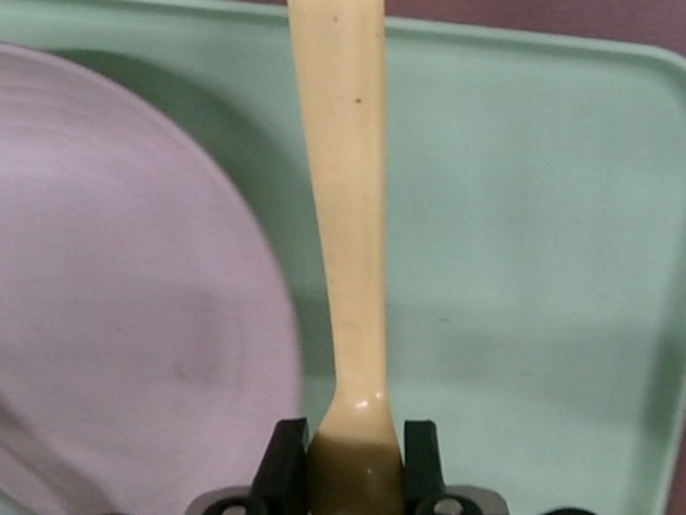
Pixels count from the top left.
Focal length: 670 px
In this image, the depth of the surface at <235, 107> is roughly 22 cm.
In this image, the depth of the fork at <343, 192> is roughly 14 cm.
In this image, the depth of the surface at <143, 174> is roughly 22 cm.
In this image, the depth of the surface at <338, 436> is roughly 15 cm.
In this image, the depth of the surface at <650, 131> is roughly 20 cm.
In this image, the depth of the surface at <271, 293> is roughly 23 cm.
